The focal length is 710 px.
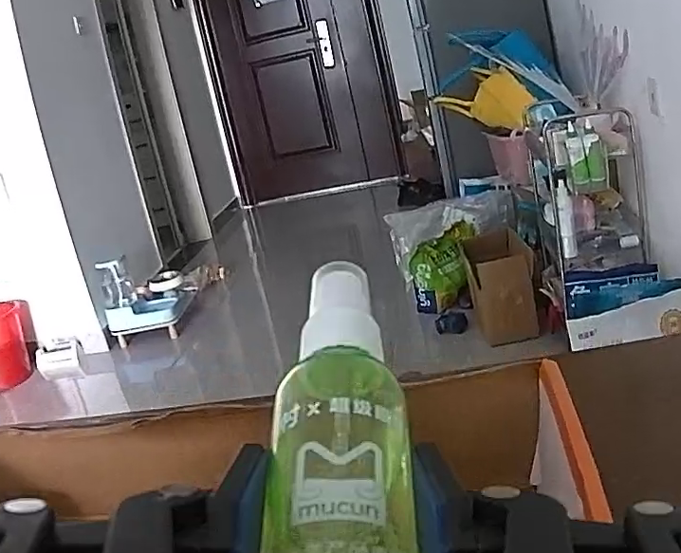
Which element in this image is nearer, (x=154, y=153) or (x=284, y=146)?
(x=154, y=153)

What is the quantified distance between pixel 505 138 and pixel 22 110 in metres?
1.827

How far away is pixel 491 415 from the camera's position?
0.311 meters

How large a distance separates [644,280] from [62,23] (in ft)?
8.262

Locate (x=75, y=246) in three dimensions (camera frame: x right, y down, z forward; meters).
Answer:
(-1.065, -0.126, 2.706)

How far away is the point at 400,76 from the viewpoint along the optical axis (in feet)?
14.679

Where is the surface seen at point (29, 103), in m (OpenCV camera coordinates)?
(-1.188, -0.667, 2.471)

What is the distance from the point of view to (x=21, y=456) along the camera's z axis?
0.353 m

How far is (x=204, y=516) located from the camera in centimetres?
9.6

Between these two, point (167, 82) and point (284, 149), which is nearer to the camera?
point (167, 82)

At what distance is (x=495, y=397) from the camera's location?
0.307 m

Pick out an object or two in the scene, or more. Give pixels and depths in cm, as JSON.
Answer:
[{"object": "upright green spray bottle", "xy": [342, 483], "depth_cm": 12.3}]

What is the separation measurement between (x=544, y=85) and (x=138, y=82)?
2.400 meters

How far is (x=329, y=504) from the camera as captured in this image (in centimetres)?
12.0

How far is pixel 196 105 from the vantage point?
4.285m

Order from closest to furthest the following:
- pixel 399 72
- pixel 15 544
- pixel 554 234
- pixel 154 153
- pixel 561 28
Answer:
pixel 15 544 → pixel 554 234 → pixel 561 28 → pixel 154 153 → pixel 399 72

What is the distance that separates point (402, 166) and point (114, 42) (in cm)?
204.9

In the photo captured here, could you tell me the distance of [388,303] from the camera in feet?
9.049
